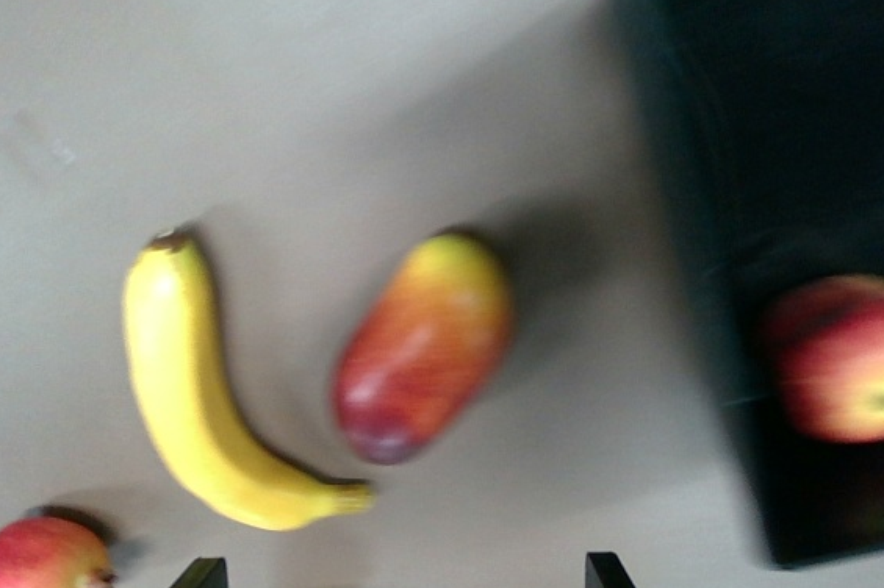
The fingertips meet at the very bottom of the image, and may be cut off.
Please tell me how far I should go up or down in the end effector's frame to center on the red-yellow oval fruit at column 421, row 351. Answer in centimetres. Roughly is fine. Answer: 5 centimetres up
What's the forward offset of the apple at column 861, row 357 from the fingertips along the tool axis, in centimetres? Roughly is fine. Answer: 8 centimetres
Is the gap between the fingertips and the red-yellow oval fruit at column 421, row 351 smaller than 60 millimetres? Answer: no
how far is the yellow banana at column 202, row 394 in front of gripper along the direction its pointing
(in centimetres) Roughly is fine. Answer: 15 centimetres
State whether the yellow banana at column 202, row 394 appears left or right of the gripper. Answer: left
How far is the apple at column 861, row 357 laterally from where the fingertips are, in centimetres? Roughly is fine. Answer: 18 centimetres right
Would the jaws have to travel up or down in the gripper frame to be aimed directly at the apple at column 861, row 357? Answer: up
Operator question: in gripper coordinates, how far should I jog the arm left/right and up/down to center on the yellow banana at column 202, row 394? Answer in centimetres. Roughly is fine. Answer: 12 centimetres left, then 2 centimetres up
